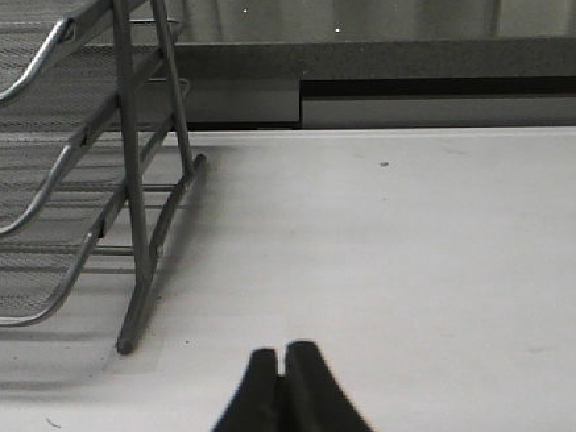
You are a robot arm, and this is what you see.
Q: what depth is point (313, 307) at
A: About 42.5 centimeters.
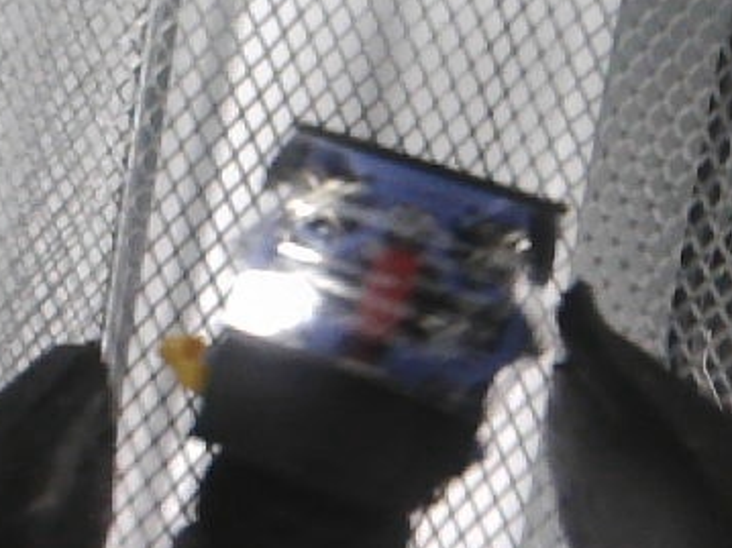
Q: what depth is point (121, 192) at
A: About 23.5 centimeters.
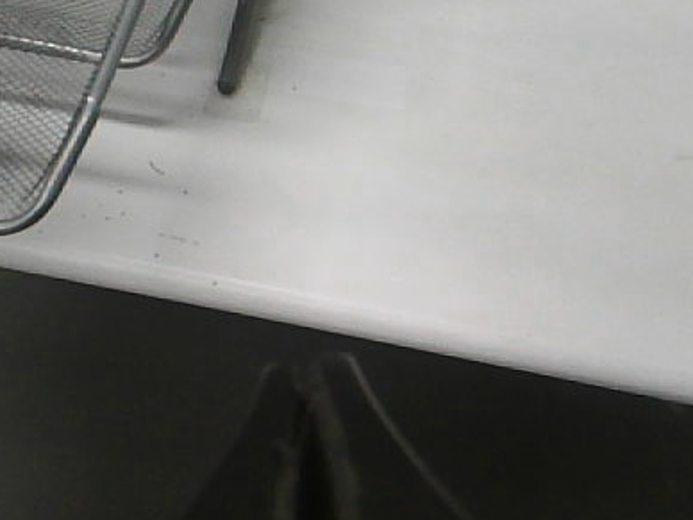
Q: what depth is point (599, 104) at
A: About 47.7 centimeters.
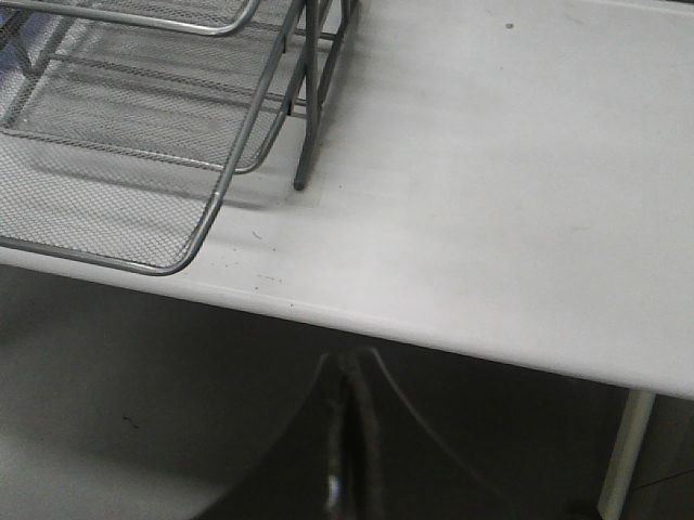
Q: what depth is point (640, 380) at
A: About 39.2 centimeters.
